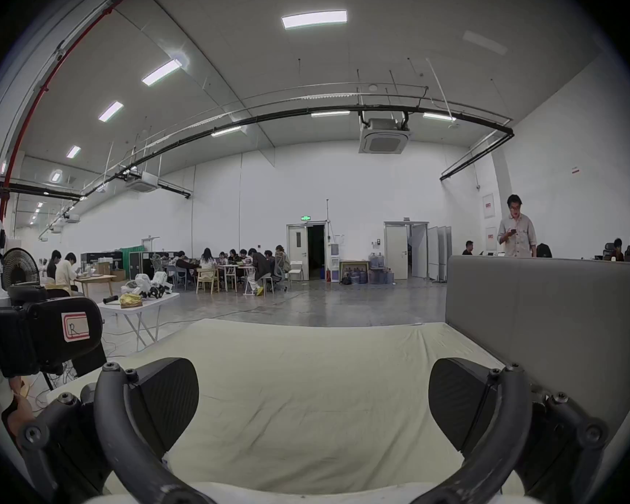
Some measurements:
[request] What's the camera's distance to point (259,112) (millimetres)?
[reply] 5127 mm.
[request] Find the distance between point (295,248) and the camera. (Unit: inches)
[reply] 293.8 in.
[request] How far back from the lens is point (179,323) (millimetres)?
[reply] 2584 mm.
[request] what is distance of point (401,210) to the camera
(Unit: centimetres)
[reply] 684.7 cm.
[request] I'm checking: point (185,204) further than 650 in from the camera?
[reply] Nope.
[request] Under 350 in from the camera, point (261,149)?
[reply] Yep.
